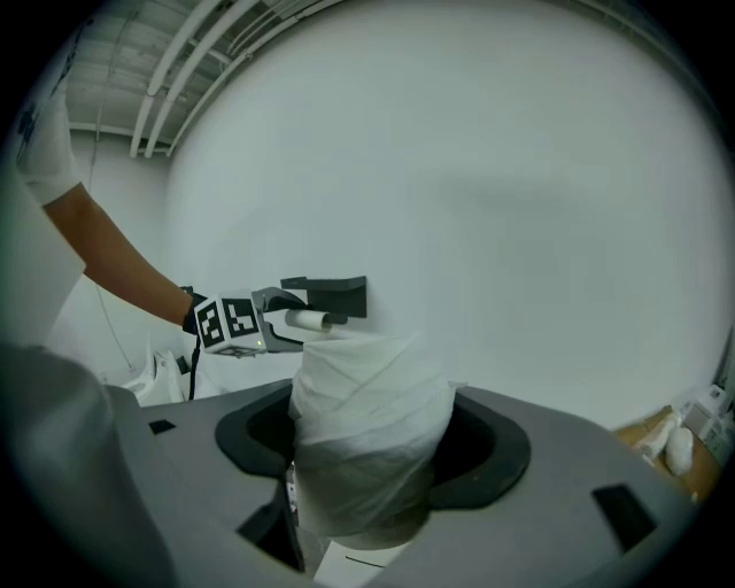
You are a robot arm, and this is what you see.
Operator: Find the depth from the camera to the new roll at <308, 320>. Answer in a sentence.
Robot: The estimated depth of the new roll at <308, 320> from the camera is 32.8 cm.
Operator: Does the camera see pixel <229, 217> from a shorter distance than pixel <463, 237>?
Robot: no
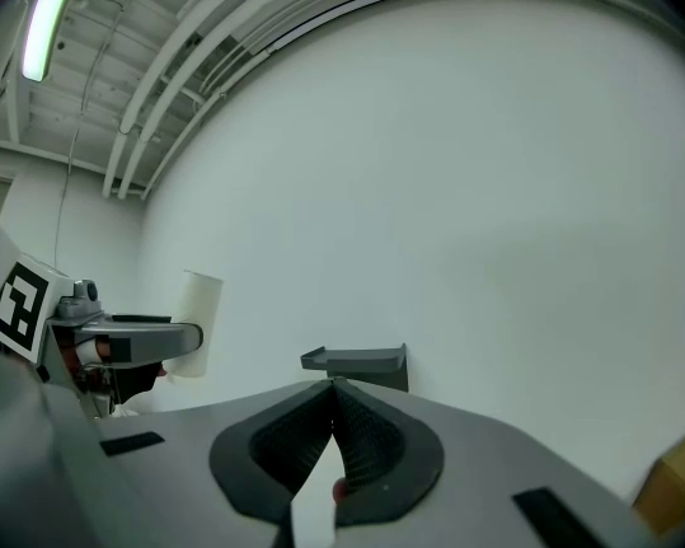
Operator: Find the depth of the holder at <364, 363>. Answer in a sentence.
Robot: The estimated depth of the holder at <364, 363> from the camera is 27.9 cm.
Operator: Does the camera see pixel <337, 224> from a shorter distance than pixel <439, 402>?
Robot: no
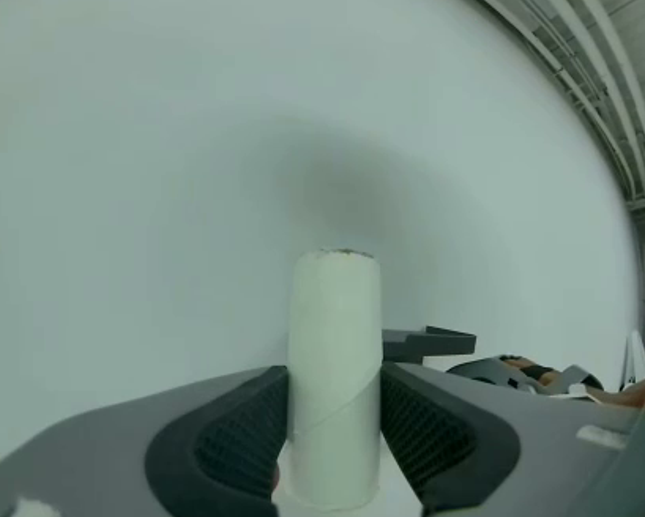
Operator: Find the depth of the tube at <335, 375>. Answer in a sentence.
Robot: The estimated depth of the tube at <335, 375> from the camera is 9.9 cm.
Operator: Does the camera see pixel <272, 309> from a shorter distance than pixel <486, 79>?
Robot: yes
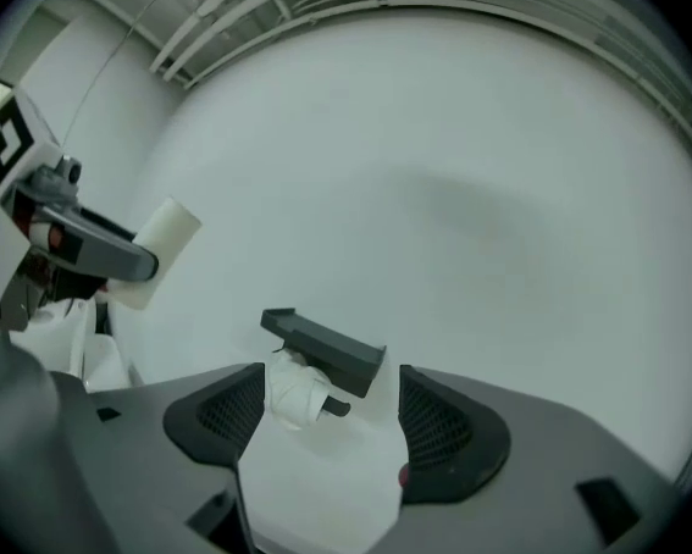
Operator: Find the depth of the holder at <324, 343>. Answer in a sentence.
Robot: The estimated depth of the holder at <324, 343> from the camera is 21.6 cm.
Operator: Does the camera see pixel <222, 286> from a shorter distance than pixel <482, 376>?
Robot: no
